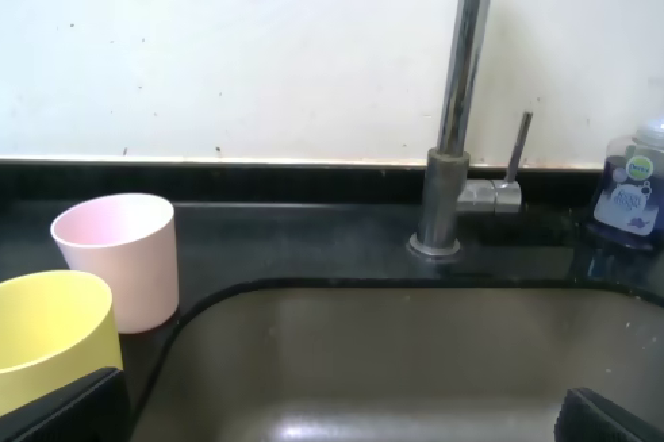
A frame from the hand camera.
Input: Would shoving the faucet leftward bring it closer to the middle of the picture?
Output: yes
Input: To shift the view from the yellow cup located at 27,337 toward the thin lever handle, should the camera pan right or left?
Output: right
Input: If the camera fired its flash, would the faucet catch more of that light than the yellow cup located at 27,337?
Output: no
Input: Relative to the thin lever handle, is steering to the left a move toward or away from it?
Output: away from
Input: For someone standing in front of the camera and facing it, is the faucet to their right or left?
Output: left
